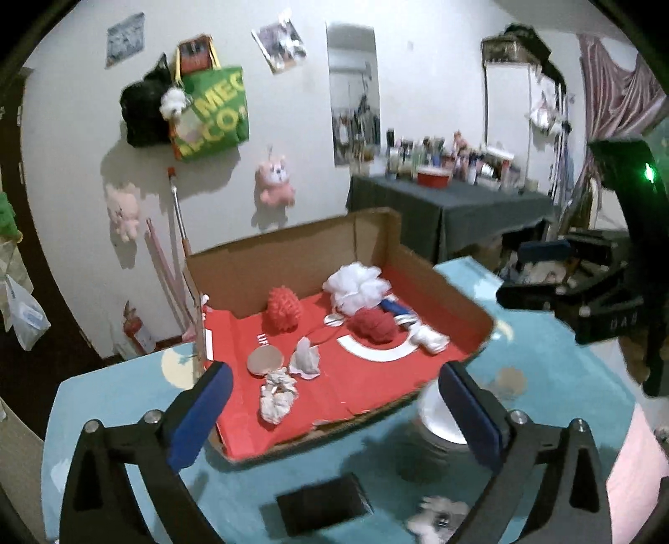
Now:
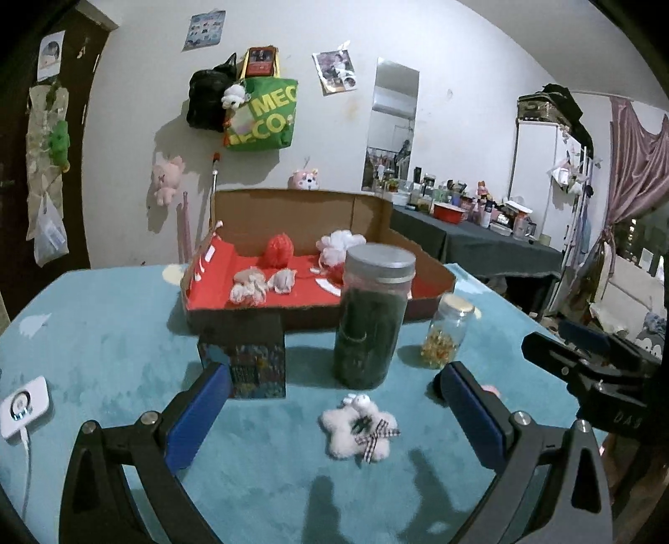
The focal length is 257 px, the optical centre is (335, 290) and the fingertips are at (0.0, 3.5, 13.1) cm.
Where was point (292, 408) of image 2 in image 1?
[379, 524]
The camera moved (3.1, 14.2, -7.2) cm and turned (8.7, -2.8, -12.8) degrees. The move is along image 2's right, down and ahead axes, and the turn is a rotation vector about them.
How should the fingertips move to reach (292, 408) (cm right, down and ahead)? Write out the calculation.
Match in image 1: (379, 524)
Lens distortion: too large to triangulate
Depth by eye ≈ 19.7 cm
Right of the camera ≈ -3.6 cm
Down from the camera ≈ 9.9 cm
From the fingertips = (right, down, depth) - fingertips = (-3.6, 9.9, 19.7) - (0.0, 3.5, 13.1) = (-3.6, 6.4, 6.6) cm
Between the fingers? no
